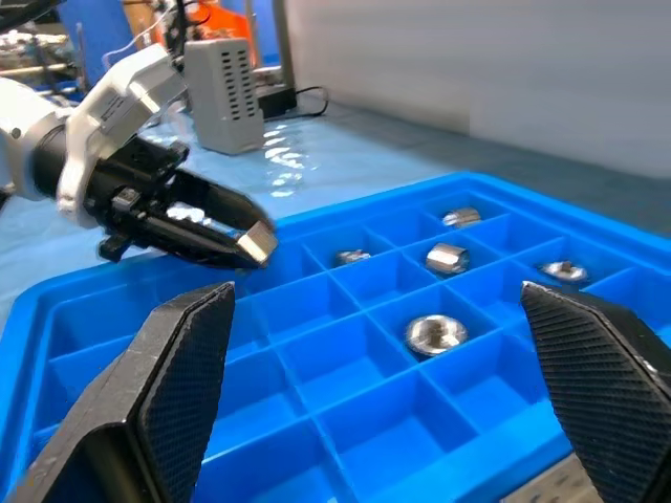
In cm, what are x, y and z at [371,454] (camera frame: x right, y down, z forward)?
(2.0, 9.6, 19.2)

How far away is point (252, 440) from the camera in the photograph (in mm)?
166

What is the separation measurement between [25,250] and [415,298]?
16.12 inches

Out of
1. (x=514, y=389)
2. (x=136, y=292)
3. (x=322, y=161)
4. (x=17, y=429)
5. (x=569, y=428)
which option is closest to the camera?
(x=569, y=428)

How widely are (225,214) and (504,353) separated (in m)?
0.186

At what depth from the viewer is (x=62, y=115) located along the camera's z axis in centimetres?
25.2

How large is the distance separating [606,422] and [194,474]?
7.3cm

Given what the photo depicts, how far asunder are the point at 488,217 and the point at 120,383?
0.339 meters

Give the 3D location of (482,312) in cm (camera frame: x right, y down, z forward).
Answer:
(8.8, 3.7, 23.7)

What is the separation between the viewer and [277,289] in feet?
0.850

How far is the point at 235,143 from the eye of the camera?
71.4 centimetres

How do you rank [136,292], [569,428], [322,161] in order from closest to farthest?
[569,428] < [136,292] < [322,161]

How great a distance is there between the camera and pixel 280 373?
21.7 cm

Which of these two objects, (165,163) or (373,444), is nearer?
(373,444)

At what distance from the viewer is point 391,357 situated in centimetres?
22.2

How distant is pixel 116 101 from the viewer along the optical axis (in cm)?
21.4

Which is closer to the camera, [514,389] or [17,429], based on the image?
[17,429]

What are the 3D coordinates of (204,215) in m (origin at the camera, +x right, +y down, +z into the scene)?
(-0.085, -0.022, 0.281)

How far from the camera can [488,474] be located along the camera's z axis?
5.35 inches

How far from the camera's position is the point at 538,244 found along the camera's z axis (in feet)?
0.948

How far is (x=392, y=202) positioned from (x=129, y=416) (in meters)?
0.309

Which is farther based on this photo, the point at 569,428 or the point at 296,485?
the point at 296,485

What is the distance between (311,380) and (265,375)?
0.030 m
